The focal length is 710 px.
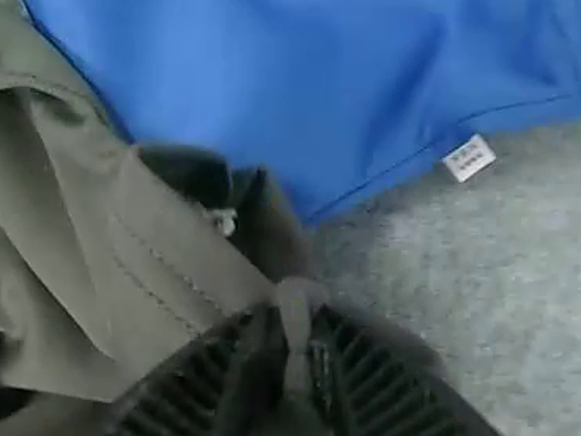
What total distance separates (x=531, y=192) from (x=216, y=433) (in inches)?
6.79

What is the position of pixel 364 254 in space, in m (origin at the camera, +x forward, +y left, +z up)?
(0.236, -0.025, -0.012)

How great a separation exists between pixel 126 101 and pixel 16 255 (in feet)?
0.168

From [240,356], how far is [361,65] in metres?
0.112

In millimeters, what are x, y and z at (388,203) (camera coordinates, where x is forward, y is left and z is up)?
(235, -32, 5)

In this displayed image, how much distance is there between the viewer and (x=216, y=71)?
0.199 meters

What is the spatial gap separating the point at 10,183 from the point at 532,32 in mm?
147

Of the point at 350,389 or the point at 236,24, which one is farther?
the point at 236,24

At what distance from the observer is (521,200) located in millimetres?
240

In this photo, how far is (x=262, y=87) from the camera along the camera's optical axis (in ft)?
0.657

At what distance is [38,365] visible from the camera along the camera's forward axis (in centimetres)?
19.3

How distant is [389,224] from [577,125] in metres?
0.073

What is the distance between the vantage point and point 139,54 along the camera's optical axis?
19.9cm

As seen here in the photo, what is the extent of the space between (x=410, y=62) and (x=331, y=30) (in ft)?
0.079

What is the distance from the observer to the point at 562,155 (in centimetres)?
23.9

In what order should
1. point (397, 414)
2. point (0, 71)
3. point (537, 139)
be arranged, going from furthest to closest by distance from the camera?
point (537, 139)
point (0, 71)
point (397, 414)

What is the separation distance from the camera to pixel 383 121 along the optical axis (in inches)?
8.11

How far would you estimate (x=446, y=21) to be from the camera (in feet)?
0.661

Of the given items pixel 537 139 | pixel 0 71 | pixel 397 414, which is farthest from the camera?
pixel 537 139

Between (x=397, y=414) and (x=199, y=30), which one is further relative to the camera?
(x=199, y=30)

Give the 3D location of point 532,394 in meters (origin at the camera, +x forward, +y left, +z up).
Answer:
(0.249, -0.086, -0.063)

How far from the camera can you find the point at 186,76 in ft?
0.654
